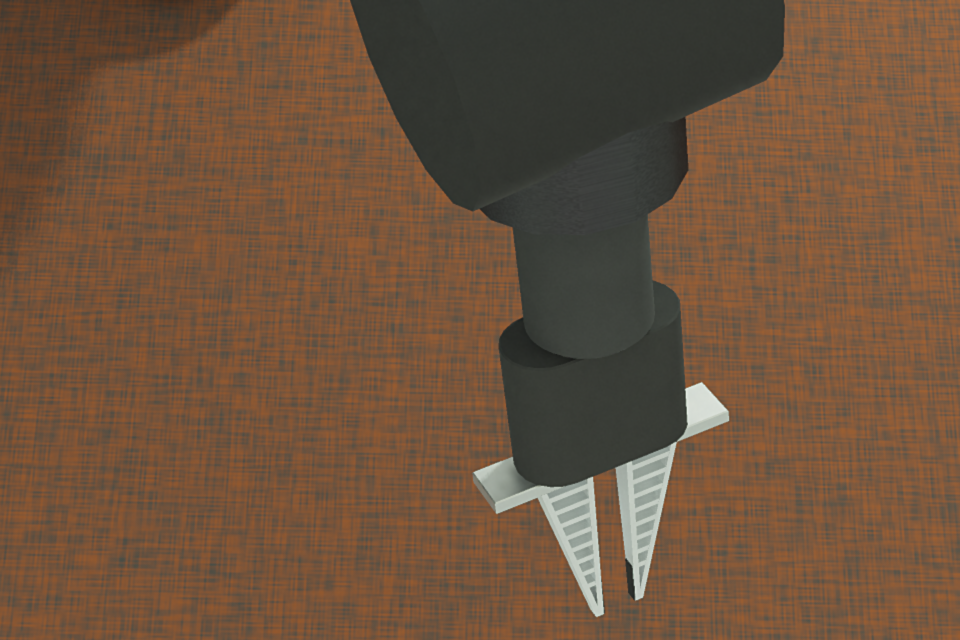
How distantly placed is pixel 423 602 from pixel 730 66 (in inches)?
15.27

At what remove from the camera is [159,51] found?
1154 millimetres

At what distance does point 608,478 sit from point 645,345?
0.784ft

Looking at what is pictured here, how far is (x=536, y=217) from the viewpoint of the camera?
757mm

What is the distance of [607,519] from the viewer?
1.05 metres

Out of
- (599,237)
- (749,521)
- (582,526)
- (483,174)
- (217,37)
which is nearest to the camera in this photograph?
(483,174)

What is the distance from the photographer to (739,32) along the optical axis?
71.9 cm

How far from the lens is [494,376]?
107.9 cm

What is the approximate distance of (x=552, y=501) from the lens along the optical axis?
87.0cm

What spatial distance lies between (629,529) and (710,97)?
0.23m

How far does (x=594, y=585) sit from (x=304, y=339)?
24.2 centimetres

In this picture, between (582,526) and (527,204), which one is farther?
(582,526)

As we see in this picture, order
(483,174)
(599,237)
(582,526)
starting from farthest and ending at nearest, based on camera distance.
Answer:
(582,526)
(599,237)
(483,174)

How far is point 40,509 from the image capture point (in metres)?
1.04

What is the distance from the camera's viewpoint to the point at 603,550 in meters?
1.04

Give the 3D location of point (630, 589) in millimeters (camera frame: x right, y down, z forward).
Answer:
(65, 116, 928)

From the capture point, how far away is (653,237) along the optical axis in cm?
111.3

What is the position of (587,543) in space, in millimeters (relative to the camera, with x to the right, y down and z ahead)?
(44, 92, 894)

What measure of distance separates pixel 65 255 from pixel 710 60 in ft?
1.57

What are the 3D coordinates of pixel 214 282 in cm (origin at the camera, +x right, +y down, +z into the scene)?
(-13.5, -1.9, 109.8)

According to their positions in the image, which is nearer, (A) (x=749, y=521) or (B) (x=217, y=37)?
(A) (x=749, y=521)

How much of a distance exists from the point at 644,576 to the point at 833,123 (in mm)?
329
